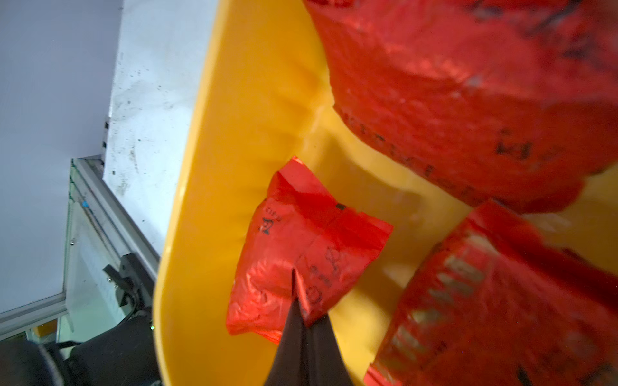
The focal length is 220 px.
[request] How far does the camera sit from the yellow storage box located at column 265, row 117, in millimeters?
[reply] It's 100 millimeters away.
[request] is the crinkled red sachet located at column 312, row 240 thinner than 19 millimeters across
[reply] nope
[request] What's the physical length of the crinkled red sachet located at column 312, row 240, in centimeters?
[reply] Around 6.4 centimeters long.
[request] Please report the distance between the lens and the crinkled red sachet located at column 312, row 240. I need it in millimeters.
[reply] Close to 80 millimeters.
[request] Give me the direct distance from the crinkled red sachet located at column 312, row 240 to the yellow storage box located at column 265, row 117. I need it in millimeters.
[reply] approx 57 millimeters
